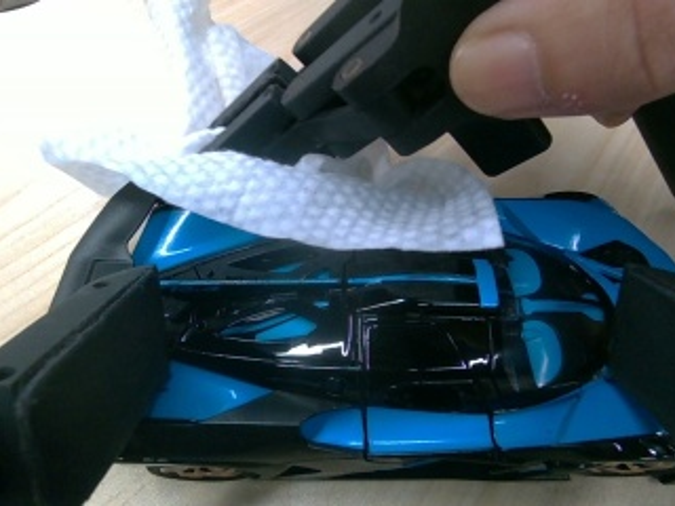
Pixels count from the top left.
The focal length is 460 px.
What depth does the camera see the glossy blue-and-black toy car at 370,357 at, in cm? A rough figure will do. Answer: I'd say 9 cm.
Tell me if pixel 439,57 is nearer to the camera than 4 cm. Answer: No
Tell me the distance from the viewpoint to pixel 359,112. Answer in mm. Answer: 88 mm from the camera.
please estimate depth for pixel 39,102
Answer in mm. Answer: Depth: 186 mm.
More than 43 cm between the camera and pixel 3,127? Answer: No
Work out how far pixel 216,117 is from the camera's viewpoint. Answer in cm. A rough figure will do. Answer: Somewhere near 14 cm.
